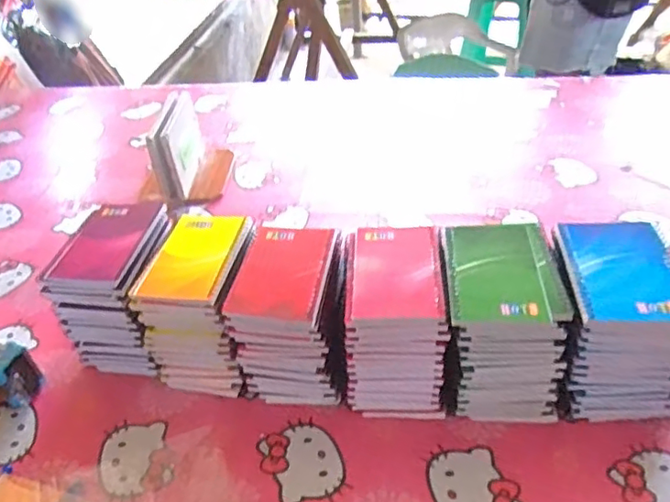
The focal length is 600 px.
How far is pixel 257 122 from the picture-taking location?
1142 millimetres

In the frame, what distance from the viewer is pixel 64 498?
0.541 meters

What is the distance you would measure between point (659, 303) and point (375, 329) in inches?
9.21

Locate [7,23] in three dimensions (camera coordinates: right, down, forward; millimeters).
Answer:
(-772, -537, 1386)

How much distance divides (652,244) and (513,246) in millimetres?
124

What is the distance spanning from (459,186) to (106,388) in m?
0.570

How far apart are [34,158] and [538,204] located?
860 millimetres

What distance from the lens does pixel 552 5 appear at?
5.611ft

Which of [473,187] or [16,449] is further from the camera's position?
[473,187]

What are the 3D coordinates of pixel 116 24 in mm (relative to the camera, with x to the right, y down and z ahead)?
(-710, -738, 1926)

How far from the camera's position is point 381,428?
0.592 metres

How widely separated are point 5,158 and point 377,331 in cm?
88.4

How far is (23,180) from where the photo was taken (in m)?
1.012

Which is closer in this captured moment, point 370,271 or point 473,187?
point 370,271

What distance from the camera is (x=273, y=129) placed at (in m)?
1.121

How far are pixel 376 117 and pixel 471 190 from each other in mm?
316

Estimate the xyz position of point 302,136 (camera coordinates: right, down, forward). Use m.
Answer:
(-0.060, -0.212, 1.105)

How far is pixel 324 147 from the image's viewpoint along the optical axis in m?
1.061

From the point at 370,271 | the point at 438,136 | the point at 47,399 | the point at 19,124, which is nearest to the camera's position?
the point at 370,271

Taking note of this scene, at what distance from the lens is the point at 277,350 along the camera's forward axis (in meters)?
0.573

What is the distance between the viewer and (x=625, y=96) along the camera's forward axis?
1.110m

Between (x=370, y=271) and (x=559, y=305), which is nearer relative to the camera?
(x=559, y=305)

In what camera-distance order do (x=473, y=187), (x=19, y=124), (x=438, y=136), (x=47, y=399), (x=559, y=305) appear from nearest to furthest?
(x=559, y=305), (x=47, y=399), (x=473, y=187), (x=438, y=136), (x=19, y=124)
